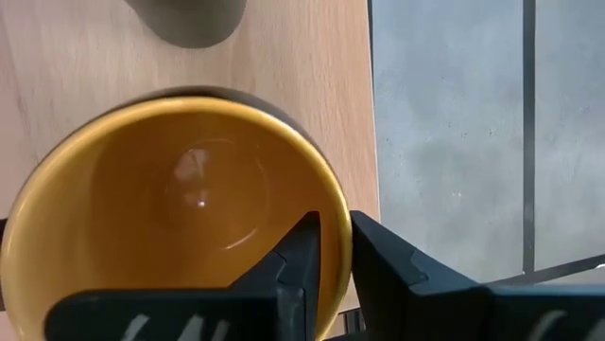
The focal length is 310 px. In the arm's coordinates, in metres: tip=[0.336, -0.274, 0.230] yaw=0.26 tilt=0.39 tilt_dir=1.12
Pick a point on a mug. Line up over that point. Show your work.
Mug: pixel (168, 193)
Spot straight below the gripper: (287, 190)
Offset right in the picture ≈ -0.063 m
Offset up in the picture ≈ 0.007 m
Picture right, in the arm's axes = (cos(yaw), sin(yaw)) = (cos(0.26), sin(0.26)) = (0.966, 0.257)
Picture up, in the arm's axes = (-sin(yaw), cos(yaw)) = (-0.257, 0.966)
Move = offset right × picture right + offset up × picture up = -0.063 × (0.966, 0.257) + 0.007 × (-0.257, 0.966) = (-0.063, -0.009) m
New position = tip + move = (0.336, -0.274) + (-0.063, -0.009) = (0.273, -0.283) m
Distance to move = √((-0.063)² + (-0.009)²) = 0.064 m
Lined up to begin with (within 0.02 m)? 0.064 ≥ 0.02, so no
